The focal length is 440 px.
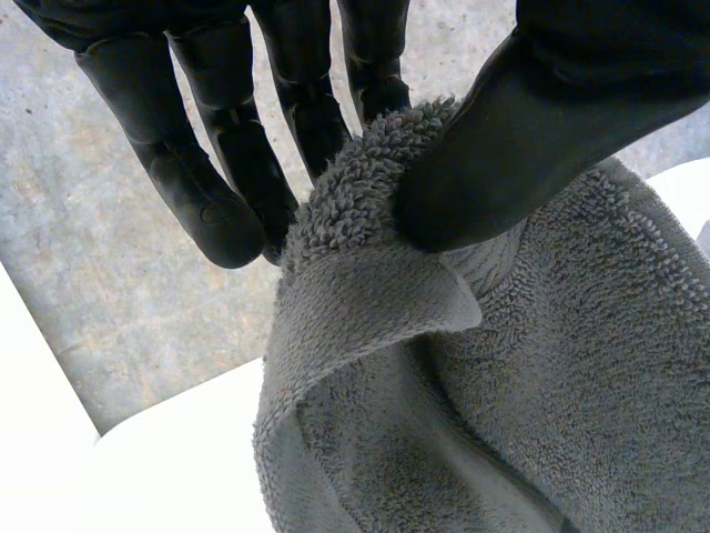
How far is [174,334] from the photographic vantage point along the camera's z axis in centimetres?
69.3

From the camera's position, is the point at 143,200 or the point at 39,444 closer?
the point at 39,444

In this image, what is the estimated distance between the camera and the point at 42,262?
0.633 metres

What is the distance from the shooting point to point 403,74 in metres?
0.732

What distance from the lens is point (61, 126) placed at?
61.7 cm

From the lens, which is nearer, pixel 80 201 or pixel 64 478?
pixel 64 478

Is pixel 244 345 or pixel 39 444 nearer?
pixel 39 444

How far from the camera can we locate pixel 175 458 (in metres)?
0.496

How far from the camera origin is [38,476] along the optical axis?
50.6cm

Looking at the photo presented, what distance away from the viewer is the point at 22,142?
0.608 metres

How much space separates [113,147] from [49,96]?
10.3 centimetres

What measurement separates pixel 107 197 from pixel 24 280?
0.168 m

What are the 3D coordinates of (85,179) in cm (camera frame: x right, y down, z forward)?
(-39.6, -13.3, 63.3)

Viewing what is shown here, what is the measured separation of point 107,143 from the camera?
2.083ft

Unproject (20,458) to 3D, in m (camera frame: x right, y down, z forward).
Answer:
(-0.384, 0.215, 0.495)

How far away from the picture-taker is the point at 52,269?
2.092 feet

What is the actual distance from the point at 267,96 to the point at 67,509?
605mm

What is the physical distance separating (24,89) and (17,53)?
0.151 ft

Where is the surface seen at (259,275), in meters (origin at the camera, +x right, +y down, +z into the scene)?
(-0.159, 0.009, 0.715)

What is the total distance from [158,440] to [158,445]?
0.020 metres

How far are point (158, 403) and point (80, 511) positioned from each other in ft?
0.787
